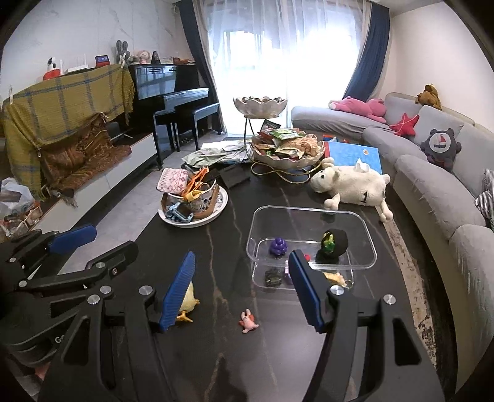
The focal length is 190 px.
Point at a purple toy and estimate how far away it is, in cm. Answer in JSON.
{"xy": [278, 245], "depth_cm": 39.5}
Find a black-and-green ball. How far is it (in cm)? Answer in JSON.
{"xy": [335, 242], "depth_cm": 34.7}
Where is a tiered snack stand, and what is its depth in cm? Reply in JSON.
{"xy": [286, 148], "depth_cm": 60.4}
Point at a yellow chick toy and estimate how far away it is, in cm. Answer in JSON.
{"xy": [189, 301], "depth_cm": 28.2}
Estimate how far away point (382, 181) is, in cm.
48.6
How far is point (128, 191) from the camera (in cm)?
145.4
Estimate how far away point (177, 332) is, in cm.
26.3
